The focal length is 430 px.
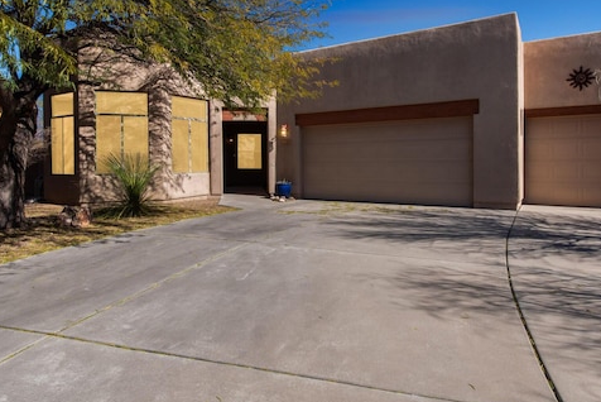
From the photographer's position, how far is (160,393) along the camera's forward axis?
301cm

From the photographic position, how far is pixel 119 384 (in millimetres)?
3131

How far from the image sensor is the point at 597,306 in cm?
423

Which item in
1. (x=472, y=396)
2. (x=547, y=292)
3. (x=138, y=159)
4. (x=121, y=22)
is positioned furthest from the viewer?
(x=138, y=159)

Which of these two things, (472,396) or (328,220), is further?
(328,220)

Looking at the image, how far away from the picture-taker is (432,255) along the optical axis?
21.3ft

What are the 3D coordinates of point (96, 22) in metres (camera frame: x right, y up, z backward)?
(-3.37, 2.99, -7.27)

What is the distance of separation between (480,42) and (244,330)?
11.3m

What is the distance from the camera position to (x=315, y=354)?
3468 mm

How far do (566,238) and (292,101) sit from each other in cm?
1014

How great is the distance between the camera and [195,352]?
3599 millimetres

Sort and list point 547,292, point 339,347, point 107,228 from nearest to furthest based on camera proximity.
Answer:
point 339,347, point 547,292, point 107,228

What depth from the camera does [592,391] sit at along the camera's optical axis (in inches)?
109

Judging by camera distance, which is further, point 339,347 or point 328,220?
point 328,220

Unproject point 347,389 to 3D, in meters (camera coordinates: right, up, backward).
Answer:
(0.33, -1.27, -2.96)

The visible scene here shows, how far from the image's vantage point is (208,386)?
10.1ft

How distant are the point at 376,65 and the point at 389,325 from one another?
36.9 ft

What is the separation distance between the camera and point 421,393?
2.86 metres

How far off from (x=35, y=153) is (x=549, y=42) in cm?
1662

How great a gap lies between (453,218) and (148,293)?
304 inches

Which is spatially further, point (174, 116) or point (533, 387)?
point (174, 116)

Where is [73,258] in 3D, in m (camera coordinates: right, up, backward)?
(-3.32, -0.83, -6.69)

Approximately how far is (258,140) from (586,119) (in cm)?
1414
